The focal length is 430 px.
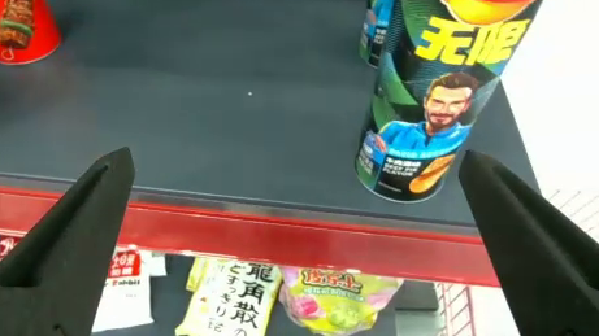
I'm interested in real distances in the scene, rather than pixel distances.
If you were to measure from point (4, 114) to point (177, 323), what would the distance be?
0.438 meters

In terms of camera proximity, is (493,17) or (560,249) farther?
(493,17)

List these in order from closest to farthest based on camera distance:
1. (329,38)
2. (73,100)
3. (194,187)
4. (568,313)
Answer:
(568,313)
(194,187)
(73,100)
(329,38)

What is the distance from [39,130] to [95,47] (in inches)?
4.57

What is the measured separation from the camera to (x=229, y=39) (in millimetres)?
423

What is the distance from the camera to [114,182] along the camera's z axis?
0.109 metres

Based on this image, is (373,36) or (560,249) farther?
(373,36)

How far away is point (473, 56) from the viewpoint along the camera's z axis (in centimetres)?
21.5

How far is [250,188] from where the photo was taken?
11.86 inches

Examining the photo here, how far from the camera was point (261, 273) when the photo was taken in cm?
69.9

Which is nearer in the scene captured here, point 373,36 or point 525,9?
point 525,9

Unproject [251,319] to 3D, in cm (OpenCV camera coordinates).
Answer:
(-7.6, 24.1, 65.9)

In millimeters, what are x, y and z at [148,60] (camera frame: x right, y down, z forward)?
(-143, -102, 393)

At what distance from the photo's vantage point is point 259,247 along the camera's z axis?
0.303 m

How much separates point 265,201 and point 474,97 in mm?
145

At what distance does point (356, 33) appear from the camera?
0.445 m

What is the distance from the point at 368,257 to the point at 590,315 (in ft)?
0.768

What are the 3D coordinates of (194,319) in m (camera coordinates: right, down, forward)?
(-0.165, 0.238, 0.645)

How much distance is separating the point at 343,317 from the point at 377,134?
443 millimetres

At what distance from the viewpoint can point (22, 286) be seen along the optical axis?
7.4cm

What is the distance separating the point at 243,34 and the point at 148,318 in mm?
470

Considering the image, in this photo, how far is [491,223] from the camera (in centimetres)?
11.3

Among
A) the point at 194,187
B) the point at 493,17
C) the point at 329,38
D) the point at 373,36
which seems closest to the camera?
the point at 493,17
